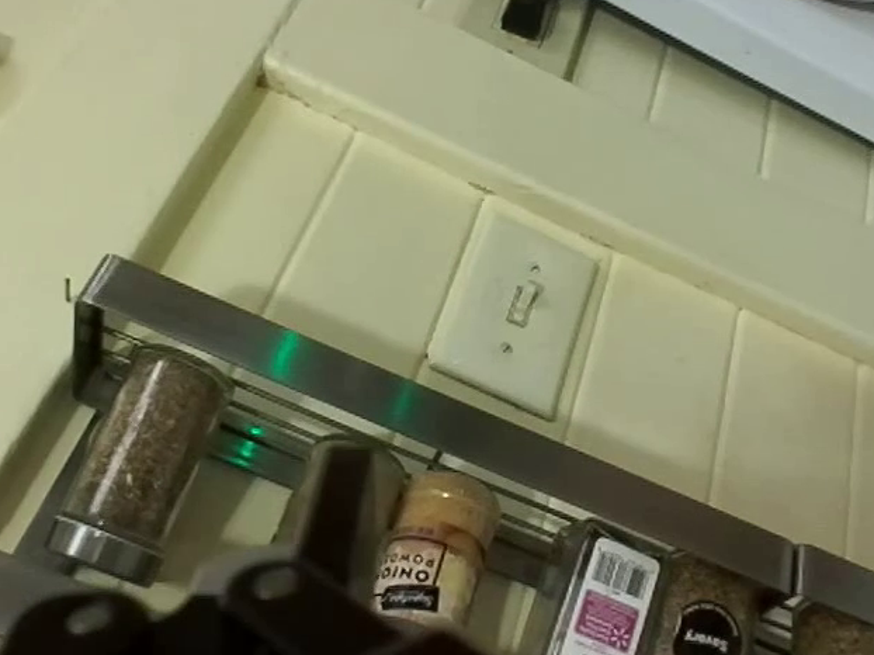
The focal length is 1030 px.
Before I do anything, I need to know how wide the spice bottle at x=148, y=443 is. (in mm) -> About 42 millimetres
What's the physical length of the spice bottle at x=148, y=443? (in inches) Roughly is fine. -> About 4 inches
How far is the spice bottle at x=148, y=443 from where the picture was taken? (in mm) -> About 404 millimetres
